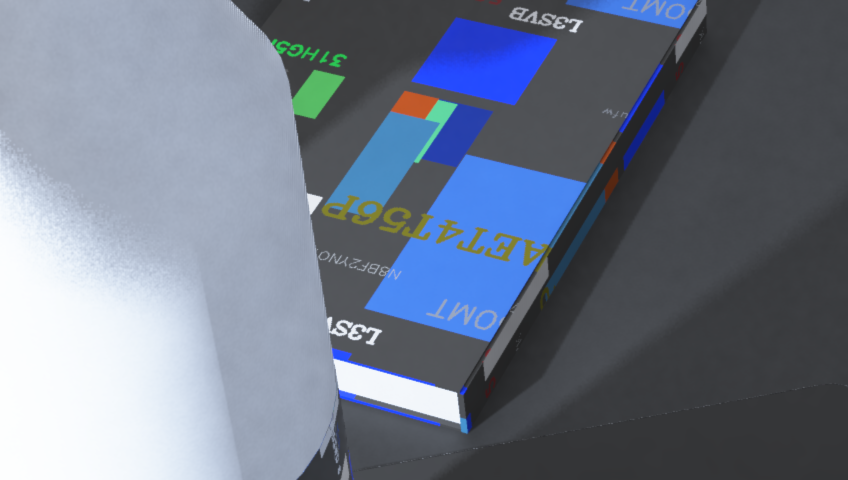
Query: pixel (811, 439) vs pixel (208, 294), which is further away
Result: Pixel (811, 439)
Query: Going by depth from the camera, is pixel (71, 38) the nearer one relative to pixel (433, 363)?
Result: Yes
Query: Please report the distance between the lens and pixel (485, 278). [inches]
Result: 30.4 inches
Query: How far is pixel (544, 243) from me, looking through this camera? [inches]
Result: 30.7 inches
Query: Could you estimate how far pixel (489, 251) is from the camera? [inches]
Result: 30.7 inches
